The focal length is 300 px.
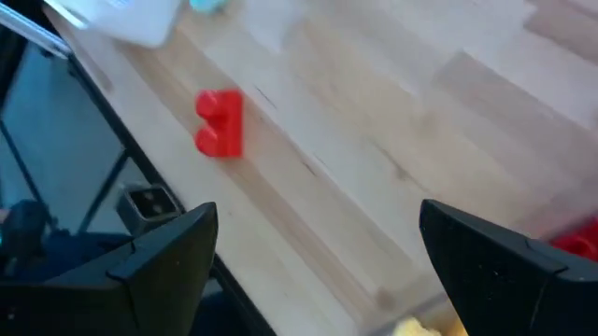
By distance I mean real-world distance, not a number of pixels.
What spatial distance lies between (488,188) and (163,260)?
207mm

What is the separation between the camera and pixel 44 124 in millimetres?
495

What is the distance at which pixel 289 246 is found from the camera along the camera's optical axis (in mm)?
272

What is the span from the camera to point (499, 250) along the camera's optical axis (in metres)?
0.072

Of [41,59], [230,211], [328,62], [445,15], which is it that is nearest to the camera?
[445,15]

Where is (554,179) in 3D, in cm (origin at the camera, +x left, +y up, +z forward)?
(-15.9, -0.8, 18.7)

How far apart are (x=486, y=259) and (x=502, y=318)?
0.014m

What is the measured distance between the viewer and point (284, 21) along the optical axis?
0.278 metres

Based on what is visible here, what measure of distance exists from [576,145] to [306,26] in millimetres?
212

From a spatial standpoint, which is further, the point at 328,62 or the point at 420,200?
the point at 328,62

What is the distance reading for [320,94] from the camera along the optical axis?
0.261 metres

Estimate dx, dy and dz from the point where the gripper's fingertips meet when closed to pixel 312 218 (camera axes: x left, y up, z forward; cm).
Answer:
(-0.2, -2.6, 15.3)

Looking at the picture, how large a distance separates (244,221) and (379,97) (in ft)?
0.548

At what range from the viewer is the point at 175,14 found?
34.2 centimetres

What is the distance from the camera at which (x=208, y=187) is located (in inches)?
12.44

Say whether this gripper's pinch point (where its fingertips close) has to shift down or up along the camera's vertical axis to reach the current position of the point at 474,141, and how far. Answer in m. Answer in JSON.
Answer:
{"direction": "up", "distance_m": 0.036}

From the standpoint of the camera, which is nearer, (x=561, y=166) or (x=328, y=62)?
(x=561, y=166)

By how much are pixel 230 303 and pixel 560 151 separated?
0.292 m

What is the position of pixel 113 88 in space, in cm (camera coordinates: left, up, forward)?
(24.0, 10.2, 39.3)

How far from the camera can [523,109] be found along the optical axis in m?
0.195

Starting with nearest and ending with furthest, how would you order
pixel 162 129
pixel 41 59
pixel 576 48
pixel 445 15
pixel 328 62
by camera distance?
pixel 576 48, pixel 445 15, pixel 328 62, pixel 162 129, pixel 41 59

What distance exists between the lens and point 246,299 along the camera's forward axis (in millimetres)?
291

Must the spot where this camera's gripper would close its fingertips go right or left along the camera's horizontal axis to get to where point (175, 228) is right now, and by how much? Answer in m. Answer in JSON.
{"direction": "left", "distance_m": 0.044}

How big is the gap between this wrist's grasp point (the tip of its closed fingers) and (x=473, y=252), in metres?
0.046

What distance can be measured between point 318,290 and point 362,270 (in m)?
0.044

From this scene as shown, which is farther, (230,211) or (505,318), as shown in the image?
(230,211)

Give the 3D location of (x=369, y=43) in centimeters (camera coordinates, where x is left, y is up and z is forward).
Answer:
(-5.7, 9.8, 24.2)
